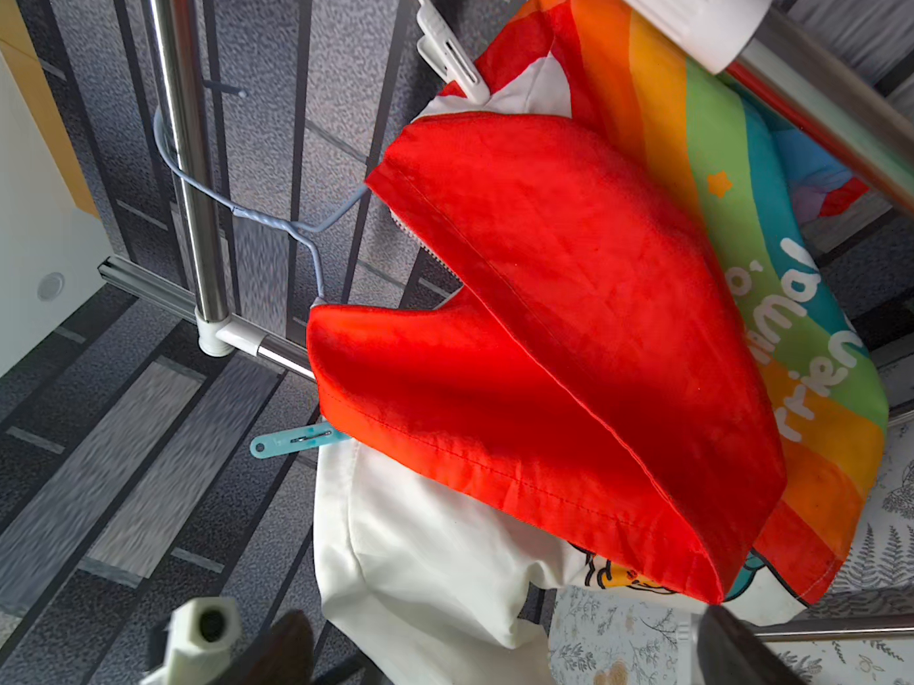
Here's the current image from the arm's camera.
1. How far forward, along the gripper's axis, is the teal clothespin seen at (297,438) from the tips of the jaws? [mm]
170 mm more.
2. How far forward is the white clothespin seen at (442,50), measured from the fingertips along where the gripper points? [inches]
Approx. 11.3 in.
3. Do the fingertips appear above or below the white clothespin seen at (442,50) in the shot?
In the shot, the fingertips are below the white clothespin seen at (442,50).
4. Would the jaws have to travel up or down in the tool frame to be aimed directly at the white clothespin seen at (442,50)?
The gripper should go up.
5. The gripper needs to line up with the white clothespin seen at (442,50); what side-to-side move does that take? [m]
Close to 0.040 m left.
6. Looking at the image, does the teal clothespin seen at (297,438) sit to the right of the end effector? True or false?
false
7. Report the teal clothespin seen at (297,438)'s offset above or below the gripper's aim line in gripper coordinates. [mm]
It's 67 mm down in the gripper's frame.
